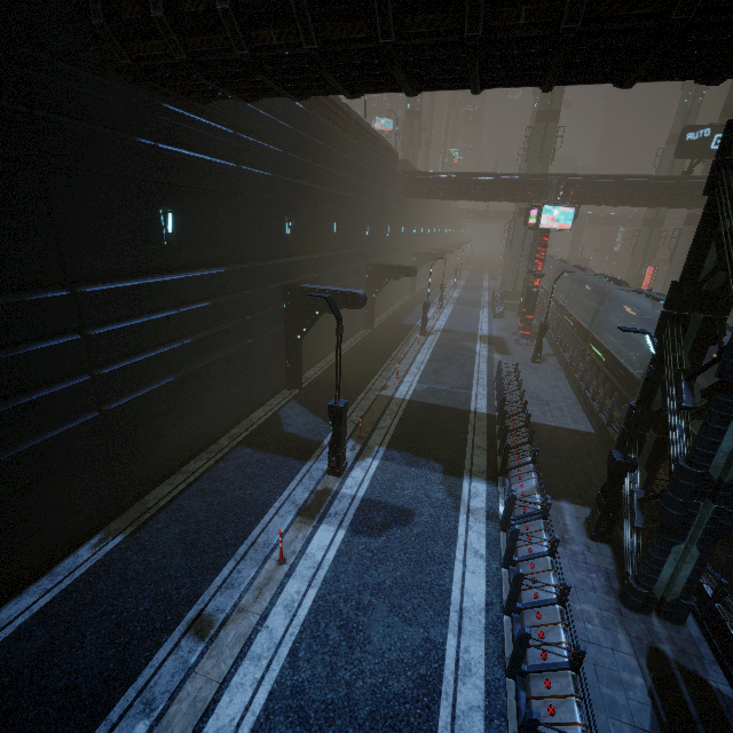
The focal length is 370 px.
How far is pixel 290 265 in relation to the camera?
52.7 feet

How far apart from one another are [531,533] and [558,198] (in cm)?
3156

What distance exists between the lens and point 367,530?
9.63m

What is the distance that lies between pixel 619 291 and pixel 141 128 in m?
23.4

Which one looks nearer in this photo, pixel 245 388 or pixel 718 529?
pixel 718 529

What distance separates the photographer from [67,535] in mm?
8531

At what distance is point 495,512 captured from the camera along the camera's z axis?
10.5 metres

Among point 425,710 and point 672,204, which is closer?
point 425,710

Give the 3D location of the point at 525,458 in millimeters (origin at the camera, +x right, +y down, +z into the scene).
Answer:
(5184, 3013, 11977)

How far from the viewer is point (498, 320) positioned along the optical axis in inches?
1326

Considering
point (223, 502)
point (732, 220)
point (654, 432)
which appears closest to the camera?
point (732, 220)

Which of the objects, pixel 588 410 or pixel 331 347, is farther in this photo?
pixel 331 347

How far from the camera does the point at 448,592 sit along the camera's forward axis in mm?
8109

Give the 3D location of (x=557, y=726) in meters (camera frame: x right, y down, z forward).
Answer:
(2.89, 5.46, 5.55)

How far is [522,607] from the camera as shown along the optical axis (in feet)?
24.5

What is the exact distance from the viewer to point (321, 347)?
21.4 metres

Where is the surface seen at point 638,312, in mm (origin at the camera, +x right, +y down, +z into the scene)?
(12617, -2523, 17000)

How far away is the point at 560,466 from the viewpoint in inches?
503

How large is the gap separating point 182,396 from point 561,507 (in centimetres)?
1179

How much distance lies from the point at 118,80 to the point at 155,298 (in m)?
4.74

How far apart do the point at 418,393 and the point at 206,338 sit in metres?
10.0

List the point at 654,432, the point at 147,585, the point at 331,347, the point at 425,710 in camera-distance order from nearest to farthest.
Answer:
the point at 425,710, the point at 147,585, the point at 654,432, the point at 331,347

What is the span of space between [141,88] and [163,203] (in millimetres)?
2428
